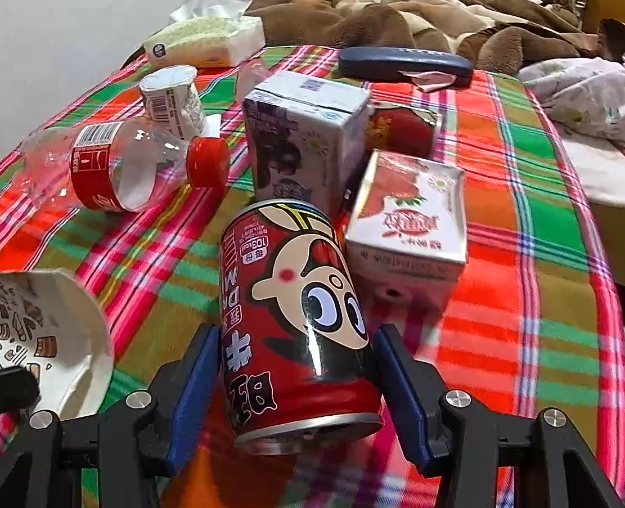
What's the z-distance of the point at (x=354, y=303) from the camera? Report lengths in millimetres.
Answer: The estimated depth of the point at (x=354, y=303) from the camera is 111 millimetres.
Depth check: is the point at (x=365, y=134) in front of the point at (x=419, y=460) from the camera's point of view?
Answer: No
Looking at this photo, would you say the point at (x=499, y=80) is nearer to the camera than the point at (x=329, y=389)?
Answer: No
